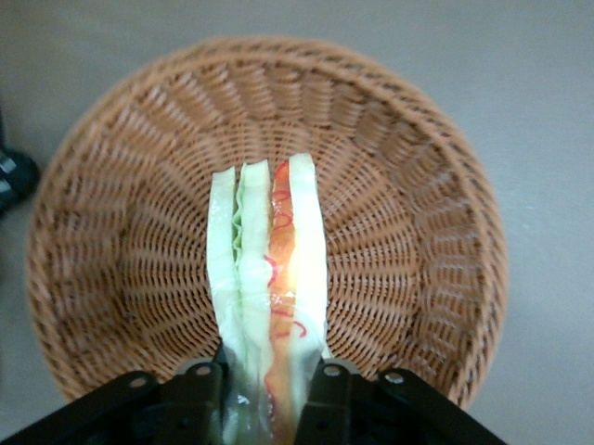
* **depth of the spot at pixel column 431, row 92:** 26 centimeters
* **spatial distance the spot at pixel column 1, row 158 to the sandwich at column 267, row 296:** 23 centimeters
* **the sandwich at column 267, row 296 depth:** 13 centimeters
